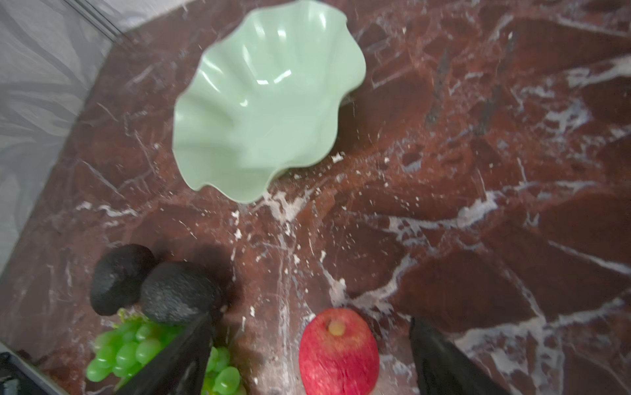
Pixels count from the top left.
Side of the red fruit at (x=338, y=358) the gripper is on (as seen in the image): left
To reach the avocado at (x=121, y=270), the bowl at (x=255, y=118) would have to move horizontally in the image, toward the left.
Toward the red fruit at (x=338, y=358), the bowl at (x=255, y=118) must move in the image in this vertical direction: down.
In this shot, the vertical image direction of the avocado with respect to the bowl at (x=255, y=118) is down.
